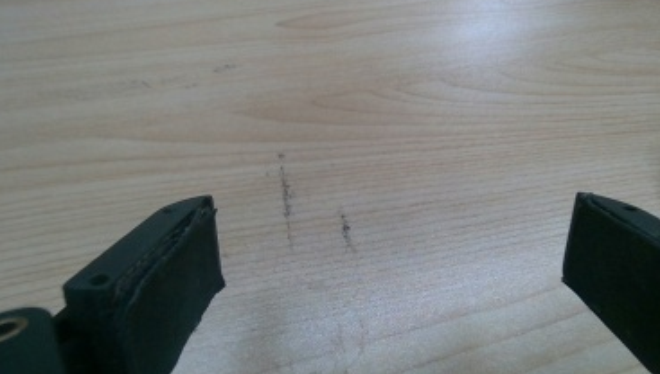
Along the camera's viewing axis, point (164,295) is 7.2 centimeters out.
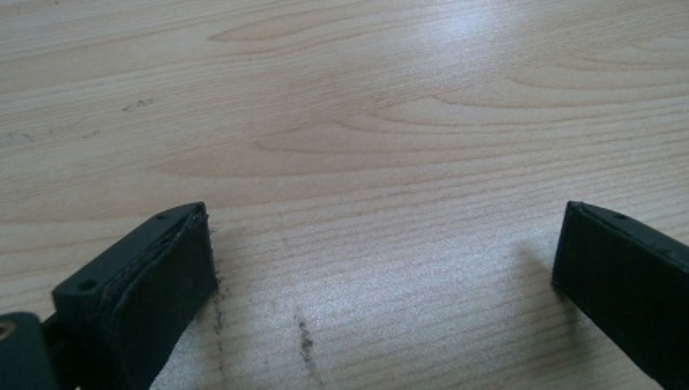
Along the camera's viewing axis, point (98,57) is 13.5 centimeters out.
